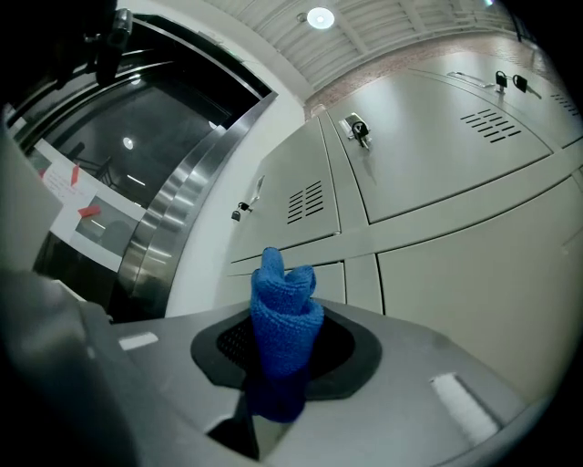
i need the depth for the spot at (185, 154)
About 51.3 centimeters.
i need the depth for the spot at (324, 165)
About 21.6 centimeters.
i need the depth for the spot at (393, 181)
About 12.2 centimeters.
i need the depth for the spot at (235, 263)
About 28.2 centimeters.
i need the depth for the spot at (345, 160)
About 18.5 centimeters.
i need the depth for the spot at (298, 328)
About 6.1 centimeters.
